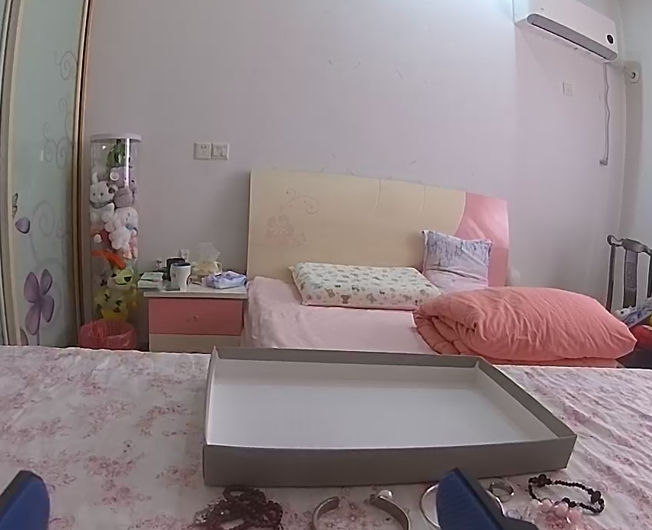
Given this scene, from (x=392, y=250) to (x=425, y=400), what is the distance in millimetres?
2017

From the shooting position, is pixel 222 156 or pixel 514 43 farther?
pixel 514 43

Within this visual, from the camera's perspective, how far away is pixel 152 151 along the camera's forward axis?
2.220 meters

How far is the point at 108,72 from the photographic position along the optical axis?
2.101m

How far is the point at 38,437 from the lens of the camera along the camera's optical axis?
31.6 centimetres

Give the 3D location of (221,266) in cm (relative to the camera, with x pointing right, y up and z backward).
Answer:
(-50.7, -0.5, -223.8)

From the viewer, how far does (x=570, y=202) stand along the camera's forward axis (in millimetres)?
2810

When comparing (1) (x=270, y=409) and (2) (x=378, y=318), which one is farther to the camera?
(2) (x=378, y=318)

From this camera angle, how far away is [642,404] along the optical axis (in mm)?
540

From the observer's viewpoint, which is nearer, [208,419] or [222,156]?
[208,419]

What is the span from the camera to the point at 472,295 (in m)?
1.573

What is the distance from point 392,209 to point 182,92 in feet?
4.052

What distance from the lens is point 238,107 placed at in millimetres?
2284

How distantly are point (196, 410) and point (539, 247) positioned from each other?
282.4 centimetres

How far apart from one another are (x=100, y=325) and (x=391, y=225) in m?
1.544

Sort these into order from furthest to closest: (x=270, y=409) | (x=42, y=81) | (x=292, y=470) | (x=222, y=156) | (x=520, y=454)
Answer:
1. (x=222, y=156)
2. (x=42, y=81)
3. (x=270, y=409)
4. (x=520, y=454)
5. (x=292, y=470)

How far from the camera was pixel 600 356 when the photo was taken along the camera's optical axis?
4.545ft

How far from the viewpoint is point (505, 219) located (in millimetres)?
2612

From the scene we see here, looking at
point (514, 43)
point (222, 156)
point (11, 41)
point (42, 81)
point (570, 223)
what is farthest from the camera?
point (570, 223)

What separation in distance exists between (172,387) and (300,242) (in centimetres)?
193.2

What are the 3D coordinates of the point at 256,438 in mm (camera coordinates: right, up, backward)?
(-57, -144, -368)

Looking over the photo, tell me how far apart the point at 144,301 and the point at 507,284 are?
2017 millimetres

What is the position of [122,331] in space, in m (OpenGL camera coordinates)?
(-0.927, -0.289, -1.978)
